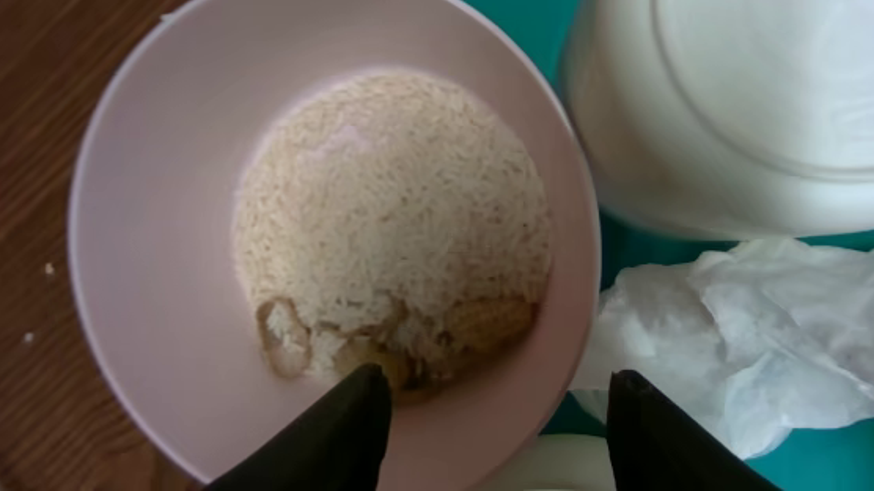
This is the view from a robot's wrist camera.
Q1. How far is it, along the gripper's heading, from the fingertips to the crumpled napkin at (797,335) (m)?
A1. 0.028

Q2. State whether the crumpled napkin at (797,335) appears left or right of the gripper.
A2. right

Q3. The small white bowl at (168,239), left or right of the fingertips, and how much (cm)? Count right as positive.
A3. -8.3

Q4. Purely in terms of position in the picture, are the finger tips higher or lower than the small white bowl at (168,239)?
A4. Lower.

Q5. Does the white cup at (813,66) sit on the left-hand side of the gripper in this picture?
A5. No.

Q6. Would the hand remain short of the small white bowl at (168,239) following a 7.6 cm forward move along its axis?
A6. No.

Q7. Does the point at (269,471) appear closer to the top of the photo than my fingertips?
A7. No.

